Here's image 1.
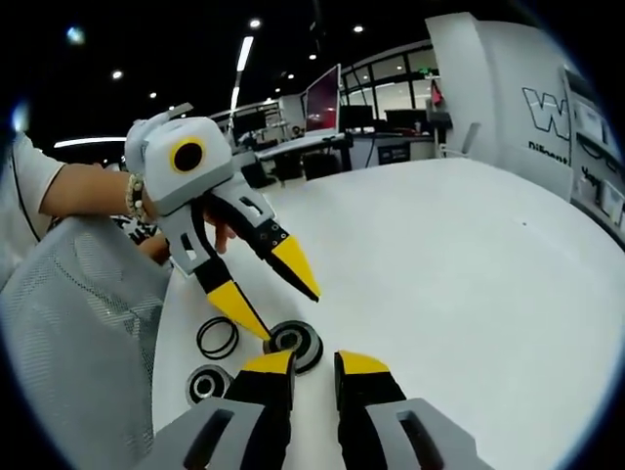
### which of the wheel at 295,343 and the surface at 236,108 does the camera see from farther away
The surface at 236,108 is further away.

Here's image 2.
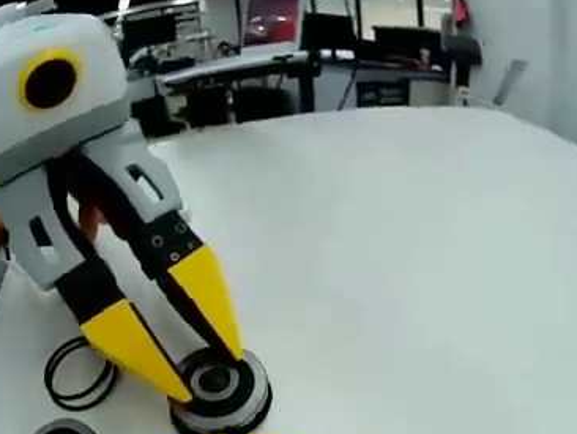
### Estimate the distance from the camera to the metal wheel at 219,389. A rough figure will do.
It's about 12 cm away.

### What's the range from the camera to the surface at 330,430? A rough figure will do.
I'd estimate 12 cm.

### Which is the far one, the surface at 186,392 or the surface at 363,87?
The farther one is the surface at 363,87.

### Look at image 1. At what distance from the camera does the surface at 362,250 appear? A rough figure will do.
That's 25 cm.

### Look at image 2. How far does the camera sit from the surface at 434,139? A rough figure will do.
It's roughly 45 cm from the lens.

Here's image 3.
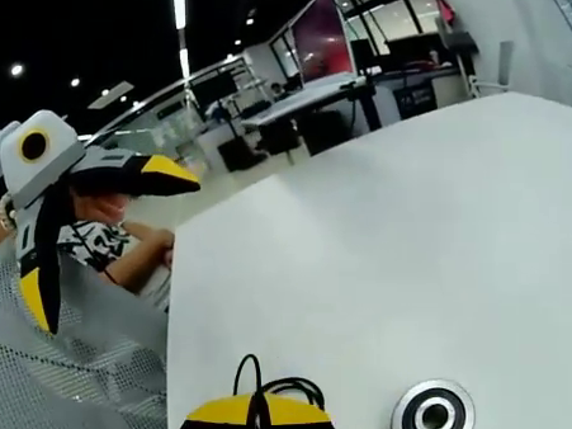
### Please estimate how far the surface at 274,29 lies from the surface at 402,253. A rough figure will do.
Just about 466 cm.

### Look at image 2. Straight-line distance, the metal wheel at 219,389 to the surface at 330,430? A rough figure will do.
Best guess: 5 cm.

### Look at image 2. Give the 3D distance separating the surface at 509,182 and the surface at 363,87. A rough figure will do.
Straight line: 162 cm.

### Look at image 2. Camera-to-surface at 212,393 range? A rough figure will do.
It's roughly 11 cm from the lens.

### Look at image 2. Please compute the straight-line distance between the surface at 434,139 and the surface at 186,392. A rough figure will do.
Approximately 47 cm.

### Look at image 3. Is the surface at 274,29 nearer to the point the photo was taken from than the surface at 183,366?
no

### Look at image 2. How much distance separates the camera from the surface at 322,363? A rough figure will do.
Around 15 cm.

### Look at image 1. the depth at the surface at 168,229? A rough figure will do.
Estimated at 13 cm.

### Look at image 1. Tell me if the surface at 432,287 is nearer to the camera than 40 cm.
yes

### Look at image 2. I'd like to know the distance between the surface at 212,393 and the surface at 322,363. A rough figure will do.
Somewhere around 6 cm.

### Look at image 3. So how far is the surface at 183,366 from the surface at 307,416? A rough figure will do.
Estimated: 16 cm.

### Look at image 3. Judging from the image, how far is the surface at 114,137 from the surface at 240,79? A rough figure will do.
That's roughly 219 cm.

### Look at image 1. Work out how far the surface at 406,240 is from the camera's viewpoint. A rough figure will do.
Looks like 25 cm.

